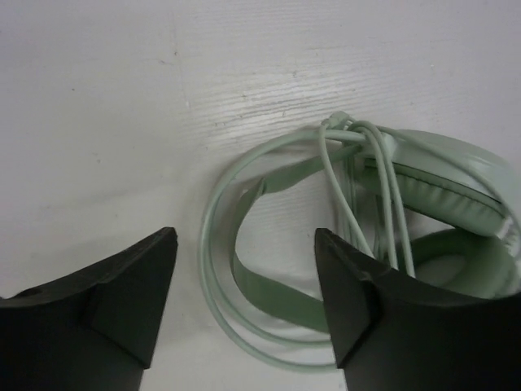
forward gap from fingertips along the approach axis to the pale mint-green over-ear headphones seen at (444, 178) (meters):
0.052
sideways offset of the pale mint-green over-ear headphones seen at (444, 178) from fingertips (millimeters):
119 to the right
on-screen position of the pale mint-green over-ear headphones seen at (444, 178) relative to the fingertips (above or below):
above
